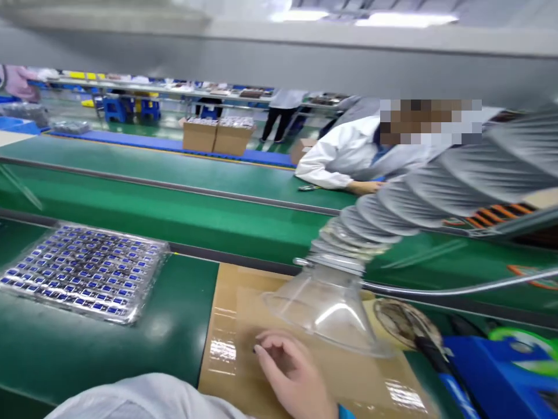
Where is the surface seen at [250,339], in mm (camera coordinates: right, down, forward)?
(-51, 341, 377)

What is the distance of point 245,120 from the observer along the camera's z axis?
245.0 centimetres

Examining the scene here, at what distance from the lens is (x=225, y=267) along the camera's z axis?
0.46 metres

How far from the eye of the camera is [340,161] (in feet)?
3.52

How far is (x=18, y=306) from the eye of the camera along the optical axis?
171mm

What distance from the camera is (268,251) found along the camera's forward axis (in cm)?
56.4

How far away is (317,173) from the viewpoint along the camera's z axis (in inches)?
41.49

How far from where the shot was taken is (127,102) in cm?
345.7

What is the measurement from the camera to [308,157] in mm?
1036

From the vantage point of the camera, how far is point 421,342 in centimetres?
45.7
